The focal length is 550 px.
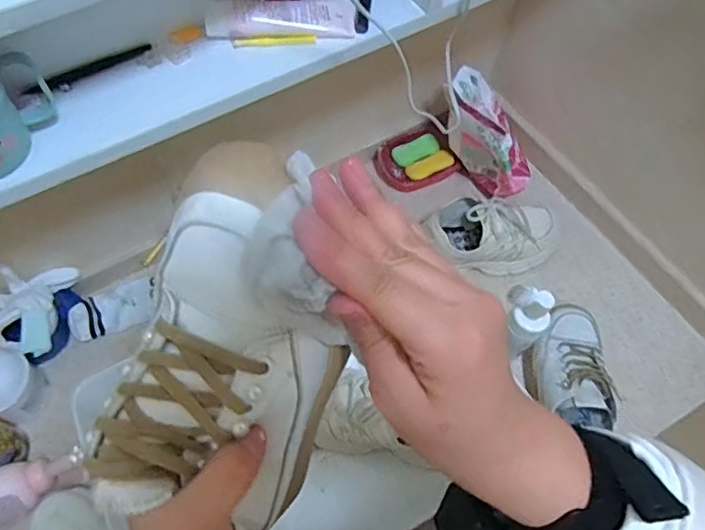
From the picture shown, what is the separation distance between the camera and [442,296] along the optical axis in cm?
23.1

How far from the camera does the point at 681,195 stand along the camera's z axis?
2.730ft

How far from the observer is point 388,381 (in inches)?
9.41

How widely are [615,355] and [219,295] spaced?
0.73 meters

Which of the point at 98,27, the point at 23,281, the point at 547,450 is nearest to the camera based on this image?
the point at 547,450

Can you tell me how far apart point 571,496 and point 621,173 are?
75.4cm

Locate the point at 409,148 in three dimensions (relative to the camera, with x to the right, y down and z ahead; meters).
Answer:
(0.091, -0.196, 0.929)

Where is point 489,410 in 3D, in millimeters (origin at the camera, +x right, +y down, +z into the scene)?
(56, 61, 238)

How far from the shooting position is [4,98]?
16.33 inches

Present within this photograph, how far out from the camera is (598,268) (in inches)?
34.59

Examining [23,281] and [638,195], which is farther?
[638,195]

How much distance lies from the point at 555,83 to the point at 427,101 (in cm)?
19.6

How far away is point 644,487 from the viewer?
0.27 metres

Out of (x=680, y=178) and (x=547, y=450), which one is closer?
(x=547, y=450)

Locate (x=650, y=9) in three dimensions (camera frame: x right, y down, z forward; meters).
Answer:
(0.363, -0.315, 0.707)

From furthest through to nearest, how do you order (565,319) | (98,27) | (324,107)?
(324,107)
(565,319)
(98,27)

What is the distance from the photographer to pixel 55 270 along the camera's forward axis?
0.73 metres

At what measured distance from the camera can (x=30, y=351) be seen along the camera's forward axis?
68.2cm

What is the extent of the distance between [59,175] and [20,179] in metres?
0.04

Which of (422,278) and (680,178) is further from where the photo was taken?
(680,178)

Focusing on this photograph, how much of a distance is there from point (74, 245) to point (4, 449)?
0.28m

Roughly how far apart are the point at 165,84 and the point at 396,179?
0.47 meters

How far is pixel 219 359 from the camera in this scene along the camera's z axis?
0.23 meters
